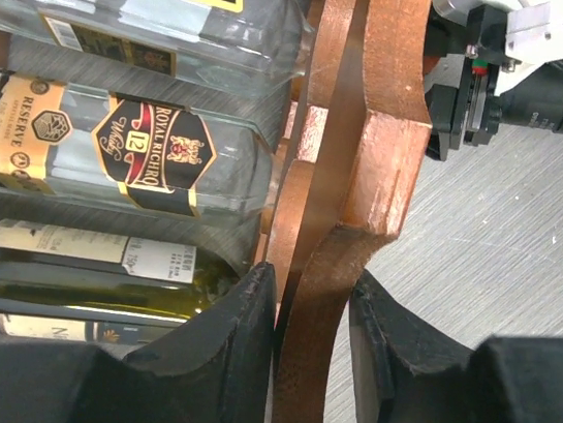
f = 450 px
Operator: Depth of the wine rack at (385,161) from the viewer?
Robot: 95 mm
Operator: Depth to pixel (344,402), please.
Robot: 417 mm
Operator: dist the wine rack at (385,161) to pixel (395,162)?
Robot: 2 mm
